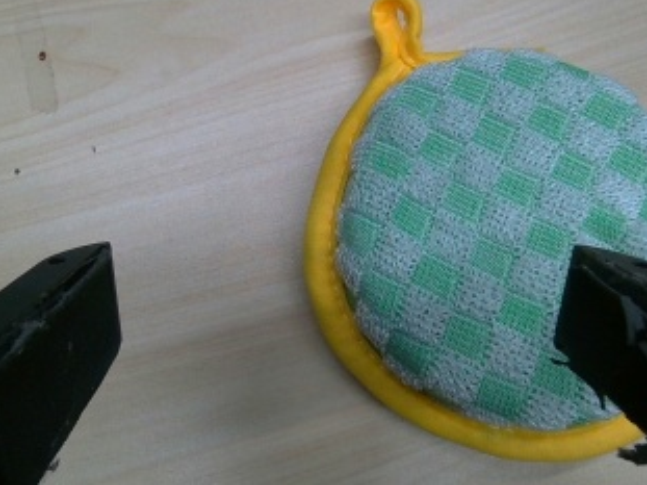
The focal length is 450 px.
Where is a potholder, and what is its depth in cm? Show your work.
Position in the image: (502, 161)
Edges: (432, 429), (585, 71)
Size in the image = sqrt((585 - 432)^2 + (429 - 71)^2) = 389 px
Physical size: about 11.5 cm
Distance from the camera = focal length * physical size / size in the image = 450 * 11.5 / 389 = 13.3 cm
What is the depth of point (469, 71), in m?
0.136
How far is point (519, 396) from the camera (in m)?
0.117
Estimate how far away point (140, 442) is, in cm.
13.9
